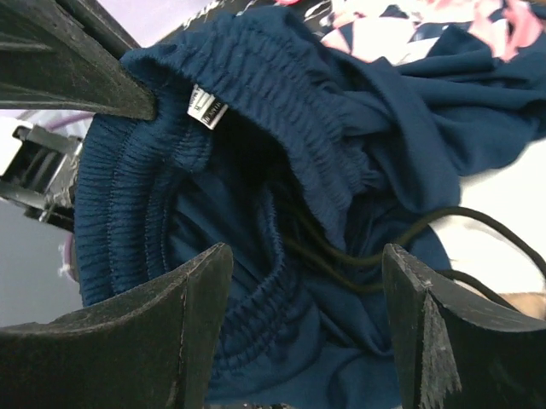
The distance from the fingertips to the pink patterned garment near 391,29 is 30.3 centimetres.
